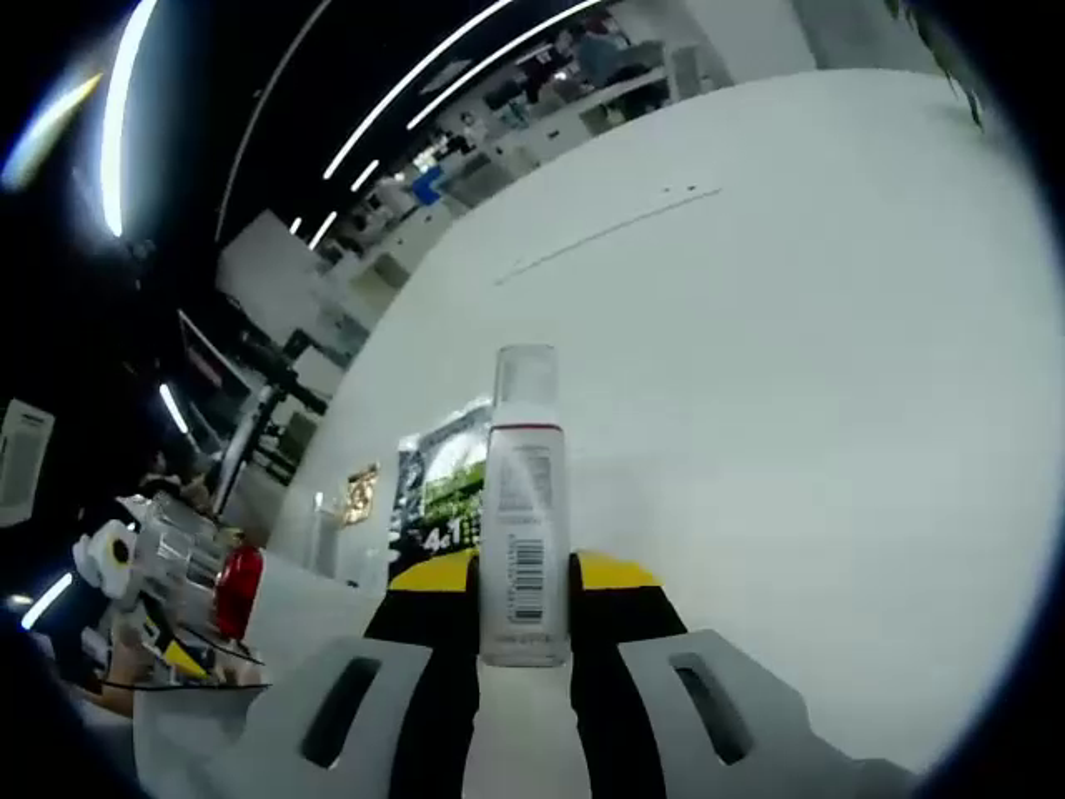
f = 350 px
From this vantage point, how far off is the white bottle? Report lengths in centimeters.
Approx. 10.7 centimeters

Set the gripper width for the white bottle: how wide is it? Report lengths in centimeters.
Approx. 2.7 centimeters

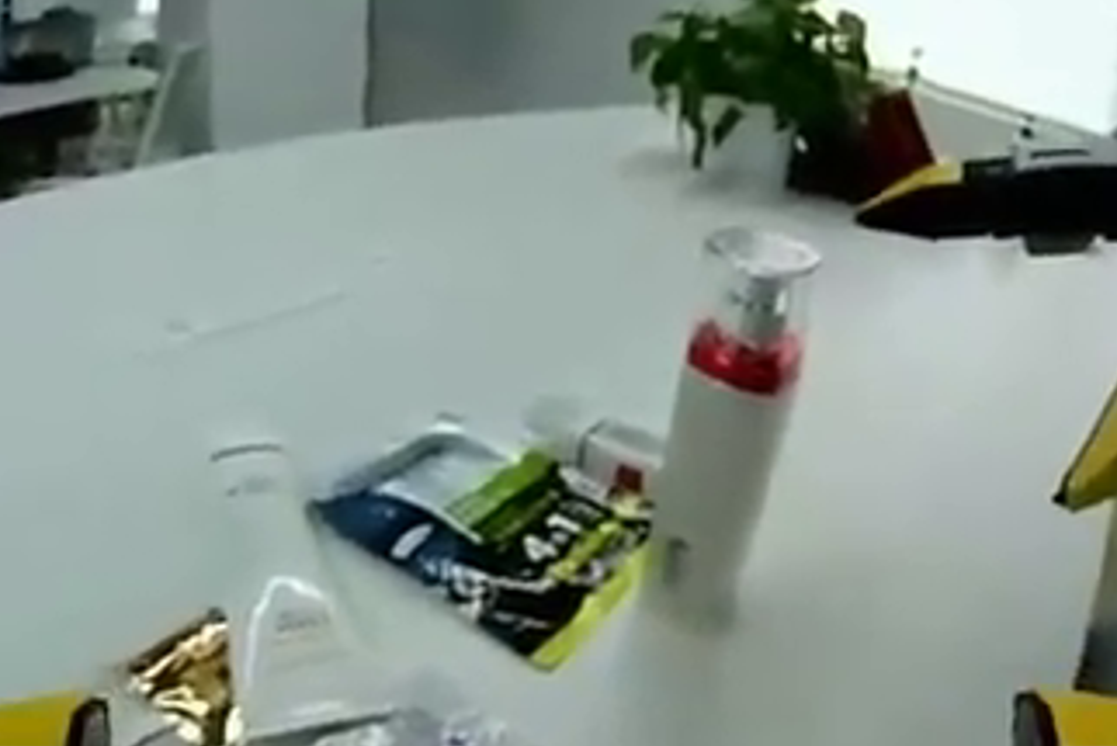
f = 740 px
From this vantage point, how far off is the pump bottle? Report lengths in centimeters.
Approx. 26.8 centimeters

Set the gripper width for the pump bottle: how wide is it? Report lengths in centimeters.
Approx. 4.2 centimeters

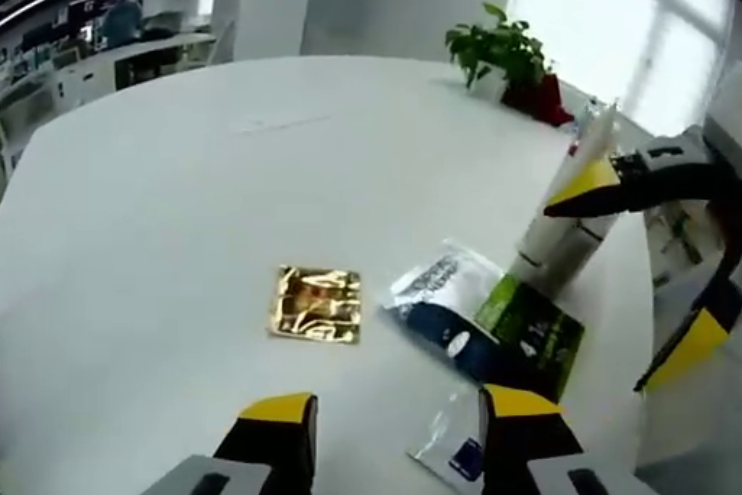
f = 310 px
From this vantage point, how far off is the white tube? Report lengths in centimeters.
Approx. 22.9 centimeters

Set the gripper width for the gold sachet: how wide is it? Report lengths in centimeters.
Approx. 6.2 centimeters

